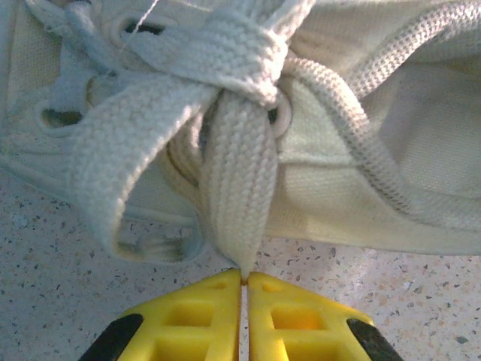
Is the knot too wide to fit between the fingers when they open to 0.03 m?
[A] No
[B] Yes
[A]

In the camera view, which way is the knot from the shoe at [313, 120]: left or right?
[A] left
[B] right
[A]

On the screen, which way vertically is the knot from the shoe? Up or down?
[A] down
[B] up
[B]

